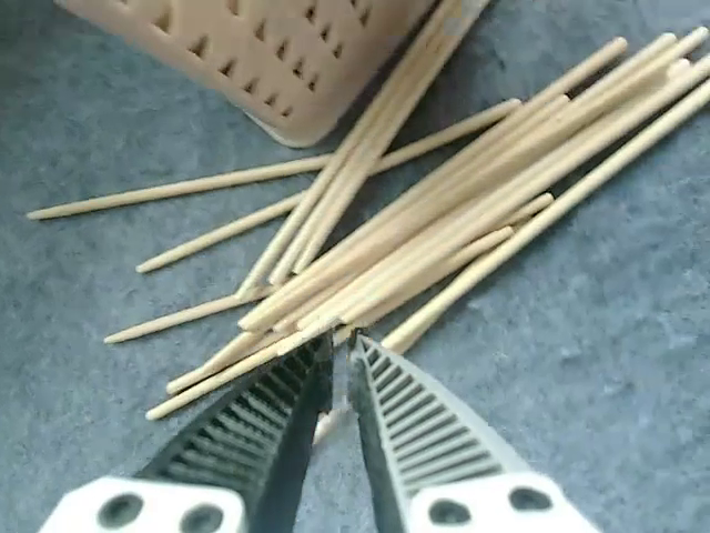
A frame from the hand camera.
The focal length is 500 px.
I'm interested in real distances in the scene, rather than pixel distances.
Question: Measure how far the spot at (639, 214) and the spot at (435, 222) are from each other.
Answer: My estimate is 0.076 m.

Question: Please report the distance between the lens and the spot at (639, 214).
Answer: Roughly 0.190 m.

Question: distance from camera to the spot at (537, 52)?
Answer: Maybe 0.202 m.

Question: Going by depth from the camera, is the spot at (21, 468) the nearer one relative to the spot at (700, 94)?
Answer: no

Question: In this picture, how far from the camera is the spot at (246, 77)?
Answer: Depth: 0.167 m.

